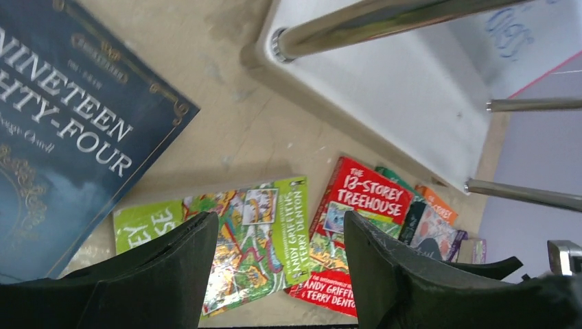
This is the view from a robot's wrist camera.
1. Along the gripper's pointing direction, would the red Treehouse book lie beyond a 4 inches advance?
yep
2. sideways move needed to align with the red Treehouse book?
right: 3.9 inches
